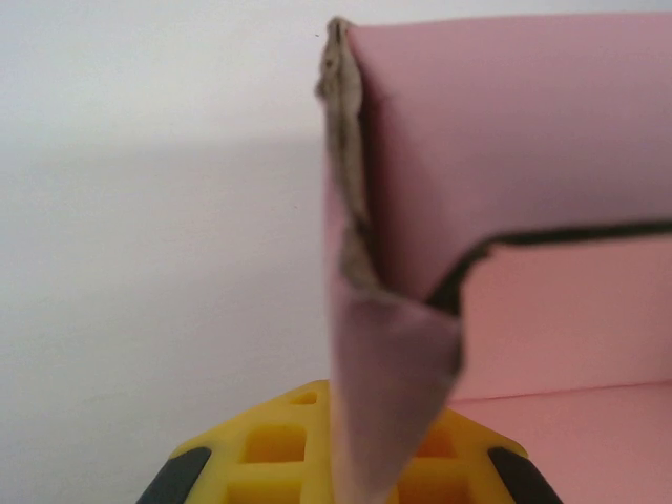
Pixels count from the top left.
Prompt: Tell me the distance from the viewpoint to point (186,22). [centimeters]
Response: 28.6

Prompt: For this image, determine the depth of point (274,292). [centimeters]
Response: 20.7

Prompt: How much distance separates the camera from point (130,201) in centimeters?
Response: 21.4

